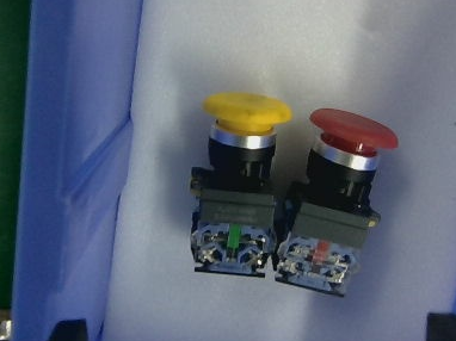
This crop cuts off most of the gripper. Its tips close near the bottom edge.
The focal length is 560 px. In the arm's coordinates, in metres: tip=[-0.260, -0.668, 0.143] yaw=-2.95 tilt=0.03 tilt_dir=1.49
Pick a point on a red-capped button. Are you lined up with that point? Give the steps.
Red-capped button: pixel (349, 131)
Spot straight below the gripper: (242, 238)
Error right in the image ~ 0.043 m
Error up in the image ~ 0.046 m
Image right, in the arm's axes = (cos(yaw), sin(yaw)) = (cos(-2.95), sin(-2.95)) = (-0.982, -0.190)
Image up, in the arm's axes = (-sin(yaw), cos(yaw)) = (0.190, -0.982)
Move = error right * image right + error up * image up = 0.043 * (-0.982, -0.190) + 0.046 * (0.190, -0.982) = (-0.033, -0.053) m
Goal = tip + move = (-0.260, -0.668) + (-0.033, -0.053) = (-0.293, -0.721) m
Distance to move = sqrt((-0.033)**2 + (-0.053)**2) = 0.062 m
Lined up (within 0.02 m)? 0.062 >= 0.02, so no
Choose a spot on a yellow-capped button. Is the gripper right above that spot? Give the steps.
Yellow-capped button: pixel (242, 113)
Spot straight below the gripper: (242, 238)
Error right in the image ~ 0.001 m
Error up in the image ~ 0.054 m
Image right, in the arm's axes = (cos(yaw), sin(yaw)) = (cos(-2.95), sin(-2.95)) = (-0.982, -0.190)
Image up, in the arm's axes = (-sin(yaw), cos(yaw)) = (0.190, -0.982)
Move = error right * image right + error up * image up = 0.001 * (-0.982, -0.190) + 0.054 * (0.190, -0.982) = (0.009, -0.053) m
Goal = tip + move = (-0.260, -0.668) + (0.009, -0.053) = (-0.251, -0.721) m
Distance to move = sqrt(0.009**2 + (-0.053)**2) = 0.054 m
Lined up (within 0.02 m)? 0.054 >= 0.02, so no
